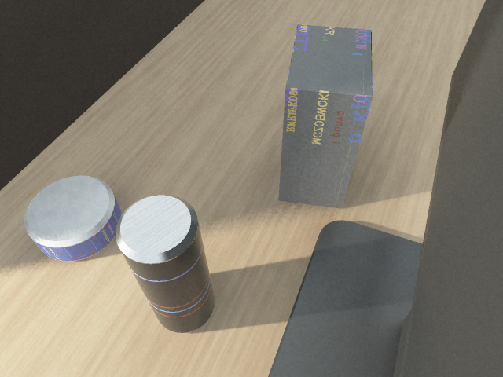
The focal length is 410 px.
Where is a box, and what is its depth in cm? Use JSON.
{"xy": [324, 113], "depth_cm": 33.0}
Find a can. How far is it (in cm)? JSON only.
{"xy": [73, 217], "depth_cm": 38.3}
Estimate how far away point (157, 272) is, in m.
0.255
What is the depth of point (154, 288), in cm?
27.6
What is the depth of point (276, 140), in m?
0.491
